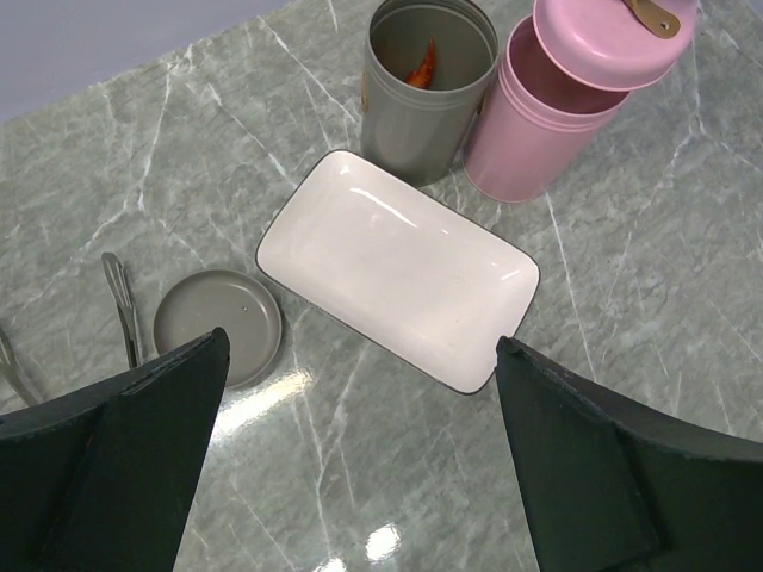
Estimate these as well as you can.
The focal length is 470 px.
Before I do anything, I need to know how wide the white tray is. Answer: 152 mm.
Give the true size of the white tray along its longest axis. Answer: 250 mm.
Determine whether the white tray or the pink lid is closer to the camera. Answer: The pink lid.
